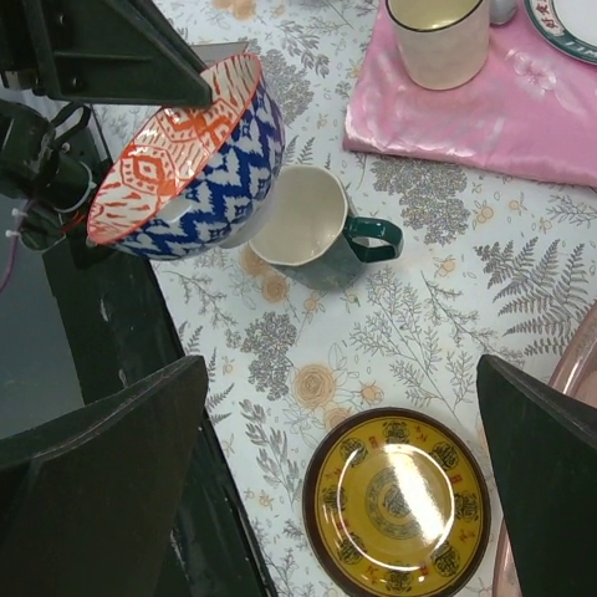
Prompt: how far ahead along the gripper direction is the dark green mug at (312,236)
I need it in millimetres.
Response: 203 mm.

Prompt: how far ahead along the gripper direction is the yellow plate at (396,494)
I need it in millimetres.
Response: 55 mm.

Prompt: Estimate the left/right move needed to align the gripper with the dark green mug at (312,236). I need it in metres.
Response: Left 0.025 m.

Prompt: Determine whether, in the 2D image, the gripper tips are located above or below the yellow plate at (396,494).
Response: Above.

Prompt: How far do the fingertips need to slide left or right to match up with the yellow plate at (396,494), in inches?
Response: Right 1.7 in.

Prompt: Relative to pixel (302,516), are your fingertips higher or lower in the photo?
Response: Higher.

